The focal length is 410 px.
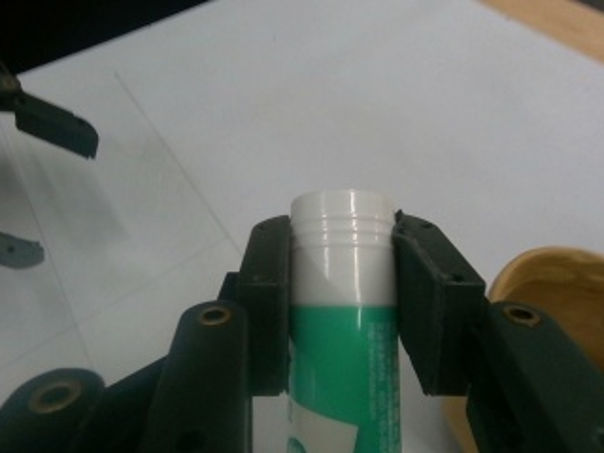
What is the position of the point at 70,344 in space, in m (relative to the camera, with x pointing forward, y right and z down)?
(0.208, -0.117, 0.060)

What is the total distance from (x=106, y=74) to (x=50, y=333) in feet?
0.714

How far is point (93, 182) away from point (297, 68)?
0.561 feet

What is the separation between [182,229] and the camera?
0.243 m

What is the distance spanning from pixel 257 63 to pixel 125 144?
0.398 feet

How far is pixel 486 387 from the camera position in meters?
0.069

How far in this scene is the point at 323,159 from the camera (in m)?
0.266

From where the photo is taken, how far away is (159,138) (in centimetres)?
28.7

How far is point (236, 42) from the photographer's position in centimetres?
34.6

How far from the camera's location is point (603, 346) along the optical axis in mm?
155

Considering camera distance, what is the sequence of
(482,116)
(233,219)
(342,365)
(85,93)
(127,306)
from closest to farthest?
(342,365), (127,306), (233,219), (482,116), (85,93)

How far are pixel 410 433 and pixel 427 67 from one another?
256mm

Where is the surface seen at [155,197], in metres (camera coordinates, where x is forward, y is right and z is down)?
(0.258, -0.092, -0.018)

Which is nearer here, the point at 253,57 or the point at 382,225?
the point at 382,225

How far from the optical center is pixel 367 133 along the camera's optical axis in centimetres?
27.7

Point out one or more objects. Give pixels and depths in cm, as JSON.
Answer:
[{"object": "tube", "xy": [346, 359], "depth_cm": 8.3}]

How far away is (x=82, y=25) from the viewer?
0.444 metres
